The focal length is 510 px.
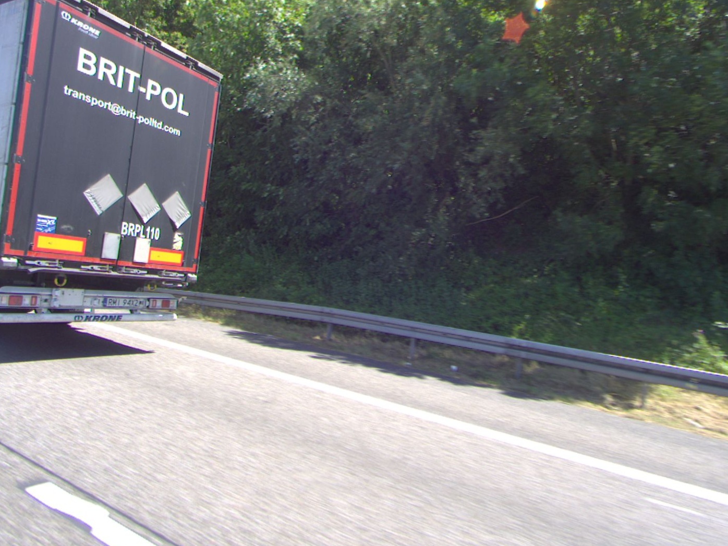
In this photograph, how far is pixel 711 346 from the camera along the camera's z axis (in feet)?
33.1

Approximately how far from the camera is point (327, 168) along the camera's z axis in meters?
15.1

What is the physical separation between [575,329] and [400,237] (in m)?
5.39

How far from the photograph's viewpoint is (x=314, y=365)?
823 centimetres

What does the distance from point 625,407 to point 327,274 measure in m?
9.11

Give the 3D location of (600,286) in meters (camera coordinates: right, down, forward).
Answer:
(5.66, 0.30, 12.28)

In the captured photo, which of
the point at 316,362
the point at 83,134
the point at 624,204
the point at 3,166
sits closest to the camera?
the point at 83,134

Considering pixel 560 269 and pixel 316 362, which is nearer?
pixel 316 362

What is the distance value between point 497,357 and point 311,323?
4.85 metres

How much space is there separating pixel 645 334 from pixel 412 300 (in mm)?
5085

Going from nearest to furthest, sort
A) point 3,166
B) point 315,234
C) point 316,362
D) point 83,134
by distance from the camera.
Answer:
point 83,134 < point 3,166 < point 316,362 < point 315,234

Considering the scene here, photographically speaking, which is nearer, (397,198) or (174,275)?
(174,275)

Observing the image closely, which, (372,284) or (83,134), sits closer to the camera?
(83,134)

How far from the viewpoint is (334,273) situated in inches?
588

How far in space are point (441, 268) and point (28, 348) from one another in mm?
10424

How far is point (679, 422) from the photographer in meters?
7.44

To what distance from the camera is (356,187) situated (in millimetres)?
15499

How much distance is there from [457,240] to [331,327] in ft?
18.9

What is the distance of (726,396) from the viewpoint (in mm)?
7347

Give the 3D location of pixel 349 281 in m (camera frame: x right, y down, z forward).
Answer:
(-0.42, 0.25, 14.92)

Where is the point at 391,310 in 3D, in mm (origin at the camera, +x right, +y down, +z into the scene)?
(681, 885, 12817)

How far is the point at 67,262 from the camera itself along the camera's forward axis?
15.6 ft

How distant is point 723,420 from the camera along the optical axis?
8.02 metres
